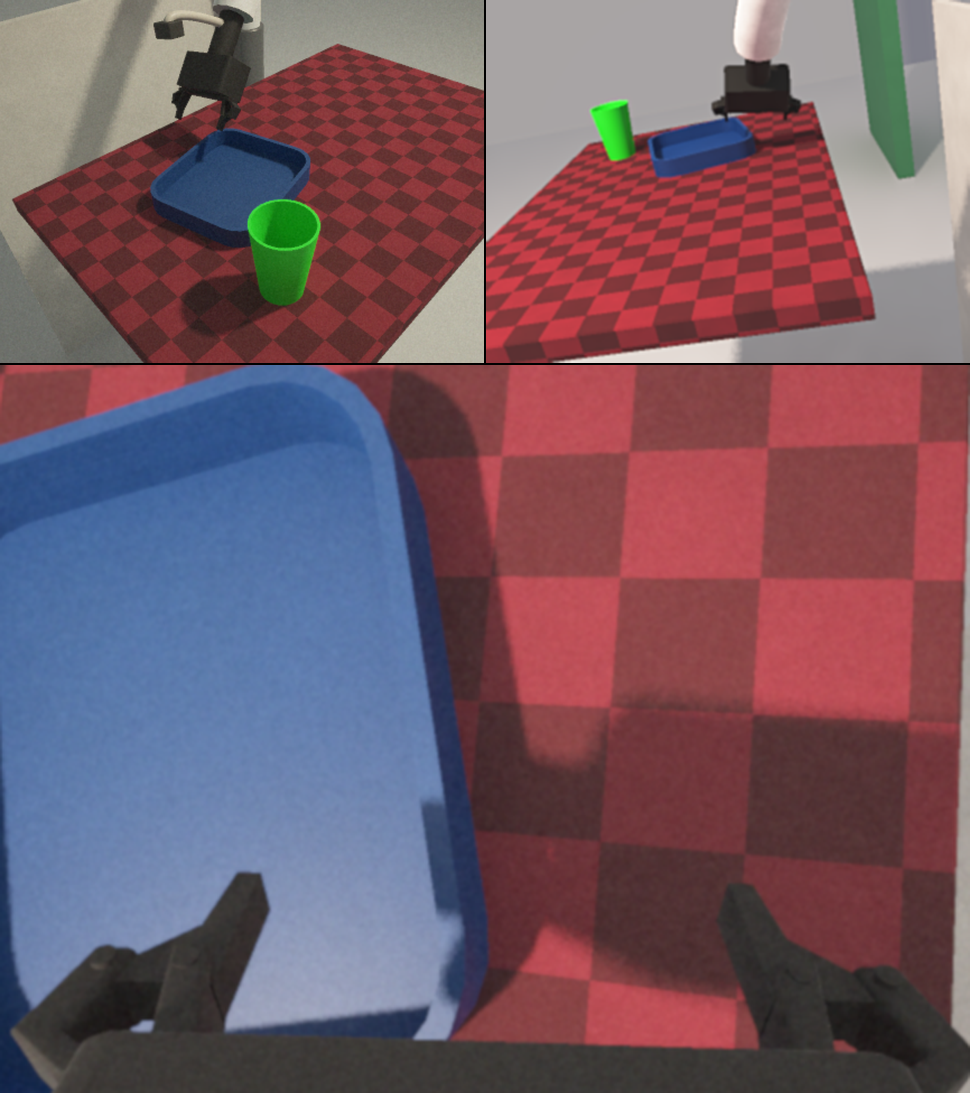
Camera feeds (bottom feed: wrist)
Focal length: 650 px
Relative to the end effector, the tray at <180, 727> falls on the left.
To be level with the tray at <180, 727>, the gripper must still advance 8.5 centimetres.
